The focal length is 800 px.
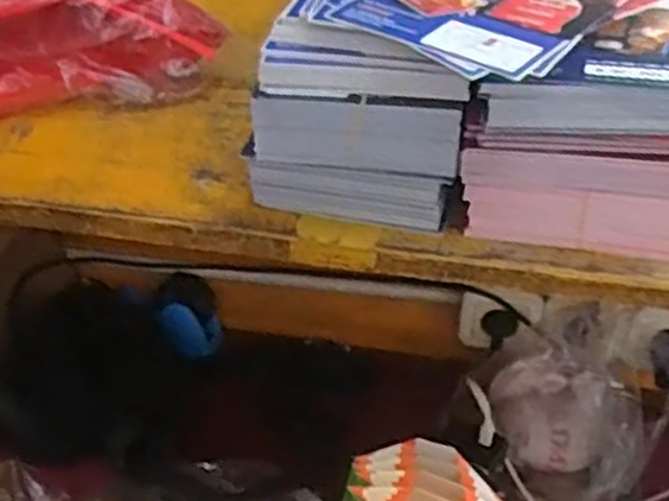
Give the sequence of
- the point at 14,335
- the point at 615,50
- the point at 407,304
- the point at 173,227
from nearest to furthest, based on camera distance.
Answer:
the point at 615,50, the point at 173,227, the point at 14,335, the point at 407,304

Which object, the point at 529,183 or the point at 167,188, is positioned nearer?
the point at 529,183

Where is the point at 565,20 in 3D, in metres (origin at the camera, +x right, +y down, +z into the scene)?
(0.103, -0.103, 0.402)

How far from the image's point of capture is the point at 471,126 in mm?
420

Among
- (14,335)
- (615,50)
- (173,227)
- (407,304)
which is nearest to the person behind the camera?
(615,50)

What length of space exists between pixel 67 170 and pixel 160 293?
47.7cm

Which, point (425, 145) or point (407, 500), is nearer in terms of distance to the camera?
point (425, 145)

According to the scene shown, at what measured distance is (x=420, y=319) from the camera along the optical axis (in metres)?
0.970

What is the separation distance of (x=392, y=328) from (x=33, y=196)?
0.573 meters

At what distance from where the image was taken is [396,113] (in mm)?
417

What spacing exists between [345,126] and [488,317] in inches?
20.30

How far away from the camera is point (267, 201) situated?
1.530 feet

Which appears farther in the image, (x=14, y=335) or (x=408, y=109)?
(x=14, y=335)

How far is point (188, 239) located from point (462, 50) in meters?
0.184

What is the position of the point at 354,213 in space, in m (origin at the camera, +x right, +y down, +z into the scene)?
(0.010, -0.020, 0.463)

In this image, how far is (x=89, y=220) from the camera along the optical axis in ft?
1.543

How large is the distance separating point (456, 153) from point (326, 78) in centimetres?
7.5

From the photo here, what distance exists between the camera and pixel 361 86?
41.6 cm

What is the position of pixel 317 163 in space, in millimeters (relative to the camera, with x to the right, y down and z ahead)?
(-10, -46, 439)

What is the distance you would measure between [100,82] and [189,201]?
5.53 inches

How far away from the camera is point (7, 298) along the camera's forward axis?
840 mm

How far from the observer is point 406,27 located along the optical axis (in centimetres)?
39.4

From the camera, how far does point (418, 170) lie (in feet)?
1.429
